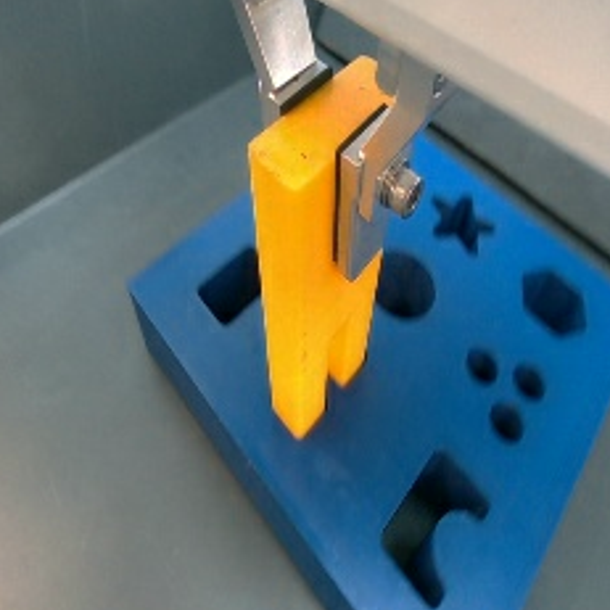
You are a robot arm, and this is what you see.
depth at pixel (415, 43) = 0.08m
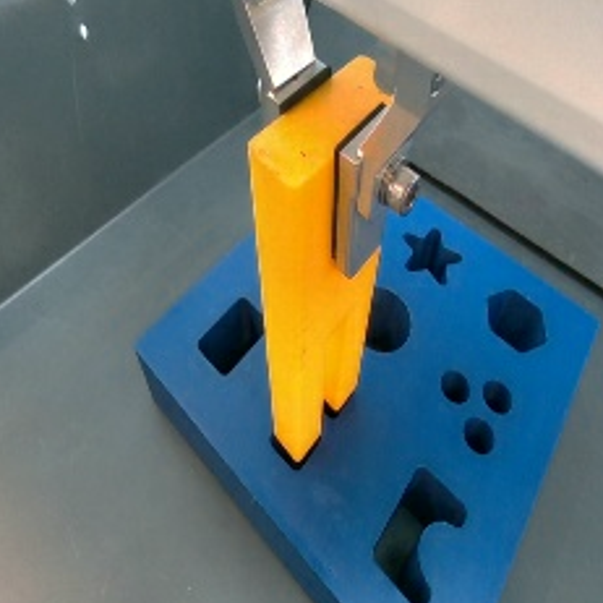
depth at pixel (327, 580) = 0.20m
